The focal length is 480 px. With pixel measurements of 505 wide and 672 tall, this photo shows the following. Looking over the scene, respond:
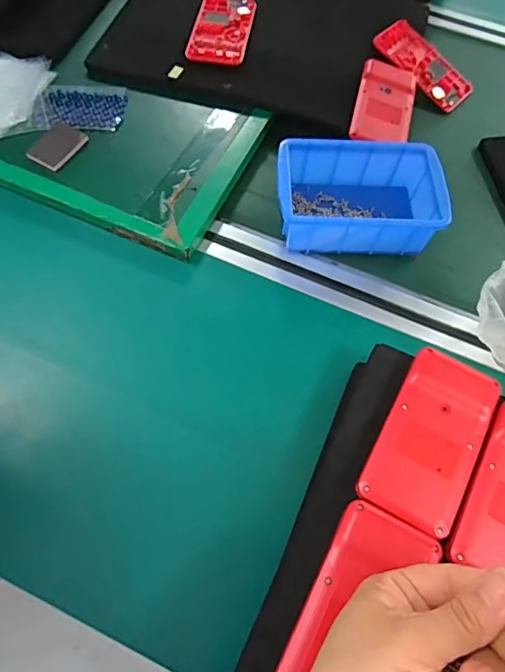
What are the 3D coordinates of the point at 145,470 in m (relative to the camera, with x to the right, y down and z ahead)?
(-0.086, 0.108, 0.383)

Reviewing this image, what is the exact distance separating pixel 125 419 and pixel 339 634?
240mm

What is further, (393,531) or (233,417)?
(233,417)

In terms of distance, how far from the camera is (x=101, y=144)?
0.482 m

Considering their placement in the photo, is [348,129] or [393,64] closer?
[348,129]

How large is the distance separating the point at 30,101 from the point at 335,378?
418 mm

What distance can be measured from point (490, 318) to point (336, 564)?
21.9cm

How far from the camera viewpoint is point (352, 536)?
290mm

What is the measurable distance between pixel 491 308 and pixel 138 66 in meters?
0.438

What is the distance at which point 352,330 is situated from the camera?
41.2 centimetres

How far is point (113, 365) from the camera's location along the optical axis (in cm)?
41.6

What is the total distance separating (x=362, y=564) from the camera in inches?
11.18

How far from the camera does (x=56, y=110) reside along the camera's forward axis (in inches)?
19.36

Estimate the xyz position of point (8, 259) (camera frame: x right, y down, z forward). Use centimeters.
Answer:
(-22.4, -7.0, 43.7)

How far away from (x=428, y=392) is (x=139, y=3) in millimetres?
545

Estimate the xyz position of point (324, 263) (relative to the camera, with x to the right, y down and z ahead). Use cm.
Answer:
(6.8, -6.9, 45.1)

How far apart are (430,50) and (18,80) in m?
0.466

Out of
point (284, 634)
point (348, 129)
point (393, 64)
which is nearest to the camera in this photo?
point (284, 634)

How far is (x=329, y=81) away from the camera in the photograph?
1.701 ft

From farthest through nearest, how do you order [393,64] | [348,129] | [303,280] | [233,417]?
1. [393,64]
2. [348,129]
3. [303,280]
4. [233,417]

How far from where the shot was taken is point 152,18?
0.543 metres

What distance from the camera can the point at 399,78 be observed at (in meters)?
0.527

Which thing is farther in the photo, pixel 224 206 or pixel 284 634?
pixel 224 206
